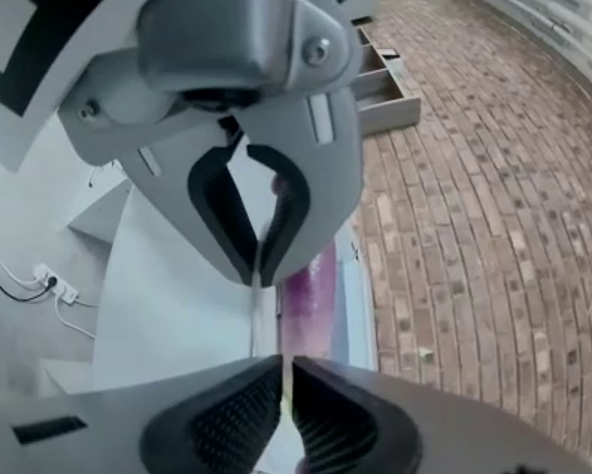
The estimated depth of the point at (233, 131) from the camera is 8.9 centimeters.
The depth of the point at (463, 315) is 53.0 centimeters.
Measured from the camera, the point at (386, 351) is 57.6 centimeters away.
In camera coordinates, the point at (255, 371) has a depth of 7.4 centimeters.
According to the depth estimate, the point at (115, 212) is 58.3 centimeters from the camera.
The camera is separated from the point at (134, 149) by 8.3 centimeters.
